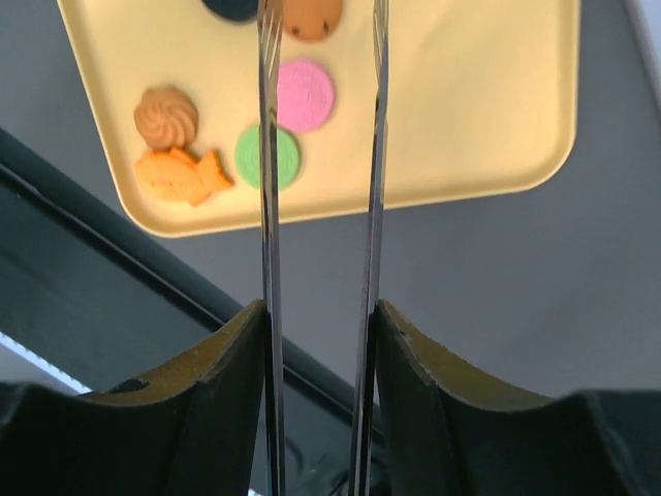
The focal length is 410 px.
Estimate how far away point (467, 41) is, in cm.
24.9
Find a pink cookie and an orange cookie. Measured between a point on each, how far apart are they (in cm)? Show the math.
Pink cookie: pixel (306, 92), depth ≈ 25.8 cm
Orange cookie: pixel (308, 20), depth ≈ 24.5 cm
Gap across the image ≈ 3.9 cm
Depth gap = 25.8 - 24.5 = 1.3 cm
Total distance = √(gap across the image² + depth gap²) = √(3.9² + 1.3²) = 4.1 cm
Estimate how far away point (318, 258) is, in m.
0.30
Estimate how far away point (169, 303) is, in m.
0.32
